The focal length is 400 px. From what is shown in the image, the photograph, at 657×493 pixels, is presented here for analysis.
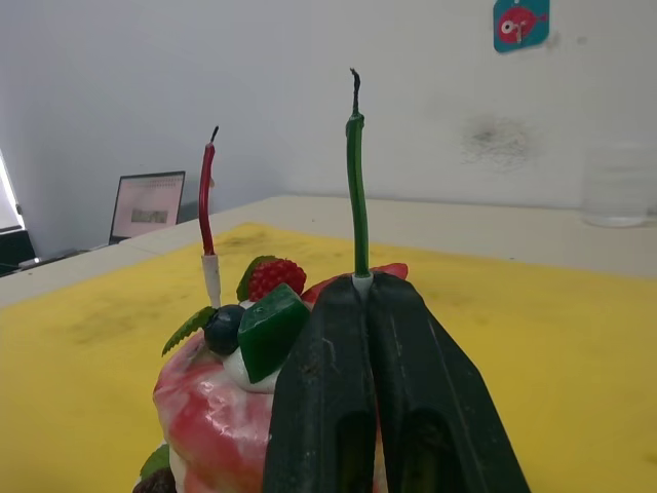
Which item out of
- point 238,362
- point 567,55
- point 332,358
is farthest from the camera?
point 567,55

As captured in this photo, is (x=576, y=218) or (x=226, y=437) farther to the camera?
(x=576, y=218)

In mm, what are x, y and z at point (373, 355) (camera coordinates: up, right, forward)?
(-20, 9, 74)

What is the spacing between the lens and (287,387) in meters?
0.06

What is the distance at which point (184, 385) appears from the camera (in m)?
0.12

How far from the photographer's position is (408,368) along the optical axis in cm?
6.3

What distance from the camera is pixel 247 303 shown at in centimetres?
12.7

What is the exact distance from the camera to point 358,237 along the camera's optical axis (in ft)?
0.33

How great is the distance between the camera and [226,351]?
0.12 meters

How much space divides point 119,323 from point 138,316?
0.049 ft

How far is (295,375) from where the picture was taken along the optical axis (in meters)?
0.07

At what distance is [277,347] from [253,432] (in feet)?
0.07

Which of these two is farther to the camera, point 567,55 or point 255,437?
point 567,55

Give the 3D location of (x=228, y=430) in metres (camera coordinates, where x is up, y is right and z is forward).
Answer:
(-0.047, -0.025, 0.102)

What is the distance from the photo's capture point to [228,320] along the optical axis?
4.54 inches

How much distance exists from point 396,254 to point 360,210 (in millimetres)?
319
